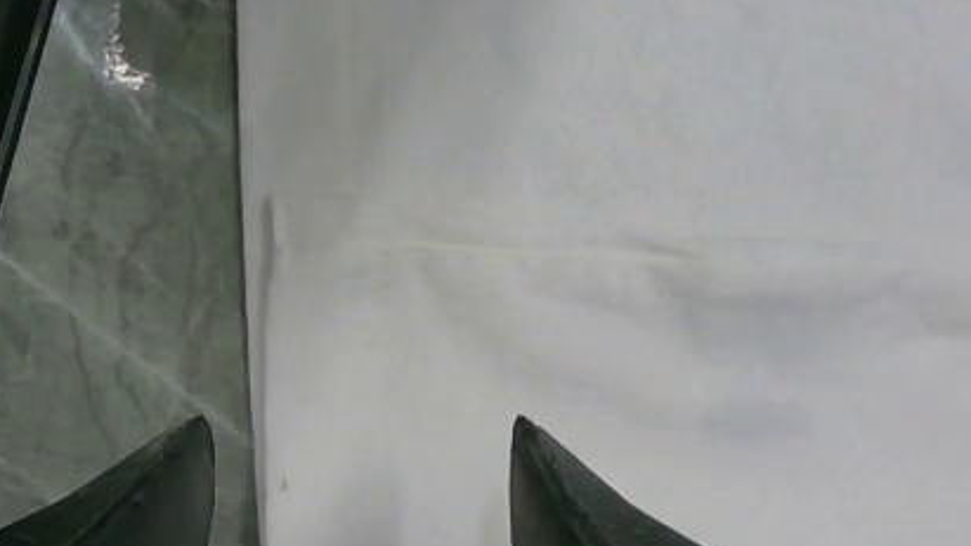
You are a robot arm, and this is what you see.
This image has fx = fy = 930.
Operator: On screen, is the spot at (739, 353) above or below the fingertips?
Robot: Above.
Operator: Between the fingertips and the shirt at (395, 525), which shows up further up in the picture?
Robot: The fingertips.
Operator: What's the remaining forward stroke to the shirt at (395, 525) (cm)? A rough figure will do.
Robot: 2 centimetres.
